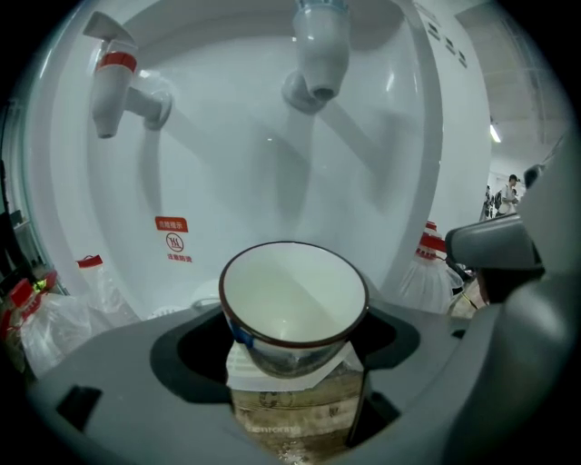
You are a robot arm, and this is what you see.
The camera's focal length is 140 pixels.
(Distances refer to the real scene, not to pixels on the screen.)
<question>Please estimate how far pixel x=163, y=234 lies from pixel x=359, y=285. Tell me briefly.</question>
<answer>The 3D distance between pixel x=163, y=234 and pixel x=359, y=285 comes to 16 cm.</answer>
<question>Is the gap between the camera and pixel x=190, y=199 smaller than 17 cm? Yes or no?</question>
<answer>yes</answer>
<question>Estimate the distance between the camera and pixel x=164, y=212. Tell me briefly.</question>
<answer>The scene depth at pixel x=164, y=212 is 8 cm.</answer>
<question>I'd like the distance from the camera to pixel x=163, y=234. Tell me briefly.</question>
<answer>Pixel x=163, y=234 appears at a camera distance of 9 cm.</answer>
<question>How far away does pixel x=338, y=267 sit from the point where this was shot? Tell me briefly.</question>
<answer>Looking through the camera, pixel x=338, y=267 is about 10 cm away.</answer>
